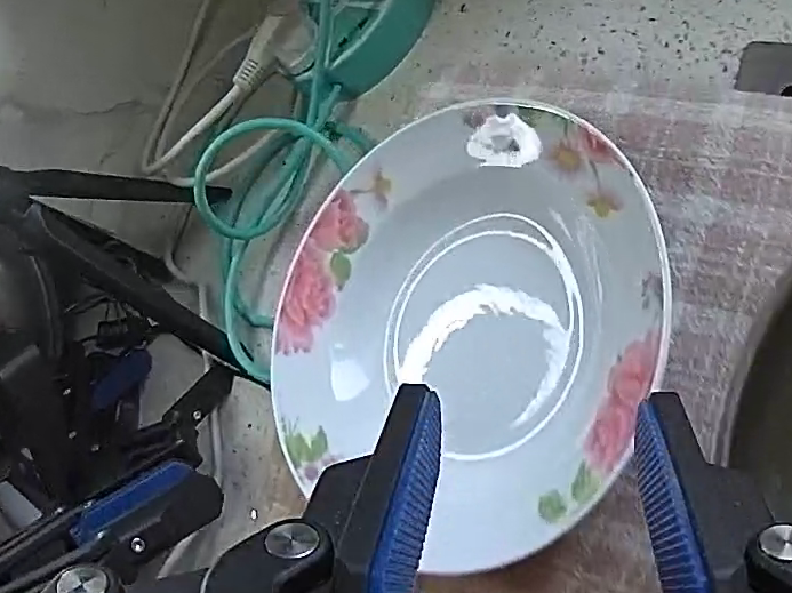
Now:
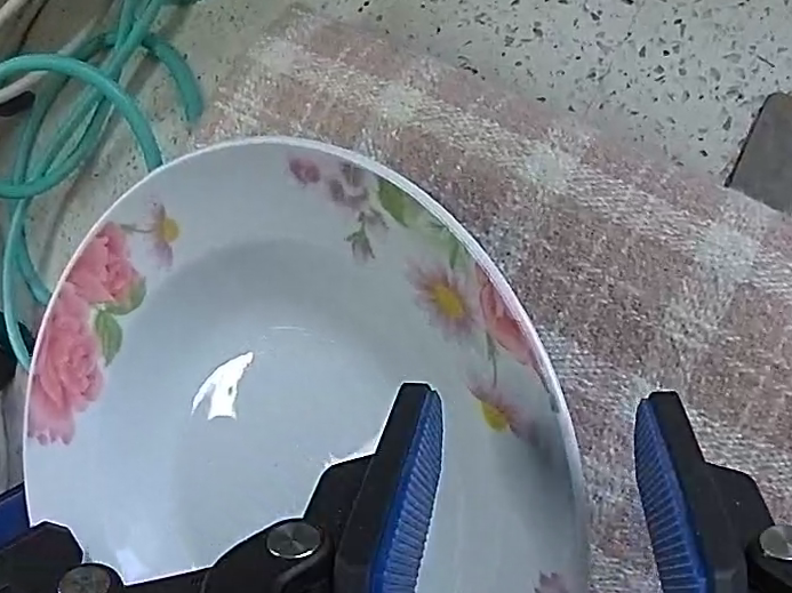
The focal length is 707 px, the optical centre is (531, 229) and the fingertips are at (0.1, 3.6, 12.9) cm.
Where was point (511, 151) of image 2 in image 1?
[593, 101]
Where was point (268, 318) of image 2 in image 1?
[455, 230]
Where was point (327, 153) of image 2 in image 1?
[487, 104]
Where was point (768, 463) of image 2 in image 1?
[782, 218]
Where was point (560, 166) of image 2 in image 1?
[623, 99]
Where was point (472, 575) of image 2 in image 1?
[607, 322]
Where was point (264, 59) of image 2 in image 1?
[429, 94]
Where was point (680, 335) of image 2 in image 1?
[709, 164]
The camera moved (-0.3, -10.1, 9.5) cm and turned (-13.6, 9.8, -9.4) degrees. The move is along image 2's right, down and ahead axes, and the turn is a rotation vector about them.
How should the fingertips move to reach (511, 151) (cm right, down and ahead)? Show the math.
Same point in image 1: (593, 101)
Lens distortion: small
Without the rotation = (593, 101) rotated by (13.6, -9.8, 9.4) degrees = (508, -80)
Shift in y = -80 - 151 = -231 px
Pixels from centre = -80 - 229 = -309 px
Depth = (focal length * move down - pixels from centre * move ahead) / shift = (707 * (-10.1) - (-309) * 9.5) / (-231) = (-7140.7 - (-2935.5)) / (-231) = -4205.2 / (-231) = 18.2 cm
Right of the camera = (x - centre x) * depth / focal length = (511 - 531) * 18.2 / 707 = -0.5 cm
Down from the camera = (y - centre y) * depth / focal length = (151 - 229) * 18.2 / 707 = -2.0 cm
Offset = (right, down, depth) - fingertips = (-0.5, -2.0, 18.2) - (0.1, 3.6, 12.9) = (-0.6, -5.6, 5.3) cm
Between the fingers? no
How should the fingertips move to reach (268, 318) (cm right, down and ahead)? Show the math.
Same point in image 1: (455, 230)
Lens distortion: small
Without the rotation = (455, 230) rotated by (13.6, -9.8, 9.4) degrees = (340, 33)
Shift in y = 33 - 318 = -285 px
Pixels from centre = 33 - 229 = -196 px
Depth = (focal length * move down - pixels from centre * move ahead) / shift = (707 * (-10.1) - (-196) * 9.5) / (-285) = (-7140.7 - (-1862)) / (-285) = -5278.7 / (-285) = 18.5 cm
Right of the camera ≈ -7.3 cm
Down from the camera ≈ 2.4 cm
Offset = (right, down, depth) - fingertips = (-7.3, 2.4, 18.5) - (0.1, 3.6, 12.9) = (-7.4, -1.2, 5.6) cm
Between the fingers? no
